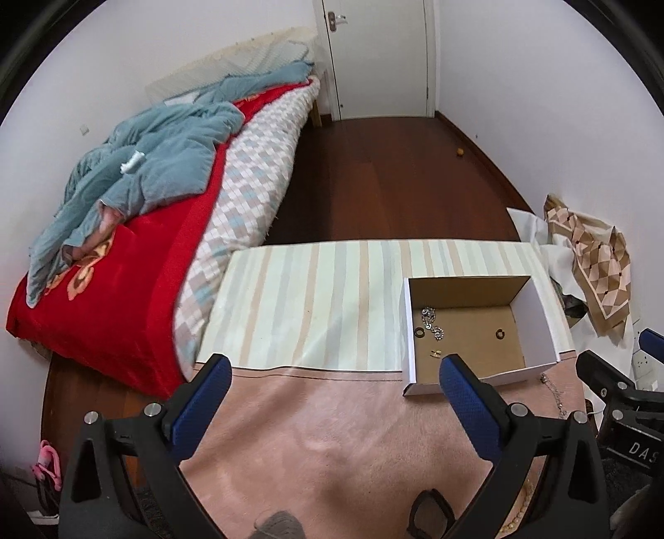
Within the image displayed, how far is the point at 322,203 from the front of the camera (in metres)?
1.214

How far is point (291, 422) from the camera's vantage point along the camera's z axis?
10.45 inches

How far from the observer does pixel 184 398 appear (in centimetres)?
7.1

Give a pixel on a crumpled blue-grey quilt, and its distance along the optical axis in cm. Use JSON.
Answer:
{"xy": [157, 166], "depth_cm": 49.1}

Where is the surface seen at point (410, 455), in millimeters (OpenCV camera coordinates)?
(86, 195, 227)

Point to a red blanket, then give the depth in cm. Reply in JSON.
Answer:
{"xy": [124, 282], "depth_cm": 35.2}

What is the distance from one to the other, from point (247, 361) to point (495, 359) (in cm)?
33.3

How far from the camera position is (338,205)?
3.905ft

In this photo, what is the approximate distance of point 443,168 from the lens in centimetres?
132.1

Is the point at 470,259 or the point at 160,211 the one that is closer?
the point at 470,259

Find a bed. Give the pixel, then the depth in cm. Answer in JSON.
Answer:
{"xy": [248, 173], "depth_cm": 57.3}

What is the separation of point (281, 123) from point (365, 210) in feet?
1.793

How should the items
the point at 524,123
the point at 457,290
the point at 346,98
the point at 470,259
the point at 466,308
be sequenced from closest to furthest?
the point at 457,290 < the point at 466,308 < the point at 470,259 < the point at 524,123 < the point at 346,98

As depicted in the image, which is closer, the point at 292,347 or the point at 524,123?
the point at 292,347

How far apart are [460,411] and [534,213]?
1310 mm

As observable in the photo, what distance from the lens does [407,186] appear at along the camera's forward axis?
1.233 meters

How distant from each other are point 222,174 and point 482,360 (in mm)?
665

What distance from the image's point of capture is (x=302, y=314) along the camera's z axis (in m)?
0.352

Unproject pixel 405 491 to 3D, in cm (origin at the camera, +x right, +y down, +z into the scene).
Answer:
(7.9, 23.1, 20.2)

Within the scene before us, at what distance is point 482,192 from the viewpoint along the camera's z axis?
1165 millimetres
